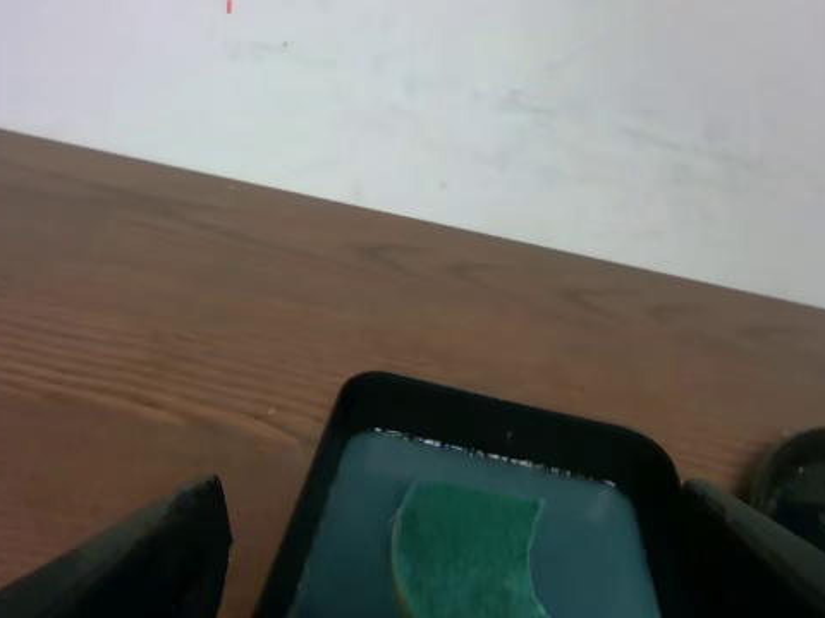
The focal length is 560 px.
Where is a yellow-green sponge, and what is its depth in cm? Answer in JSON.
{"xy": [464, 529], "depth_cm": 25.2}
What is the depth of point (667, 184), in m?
0.578
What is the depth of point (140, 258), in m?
0.419
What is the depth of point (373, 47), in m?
0.497
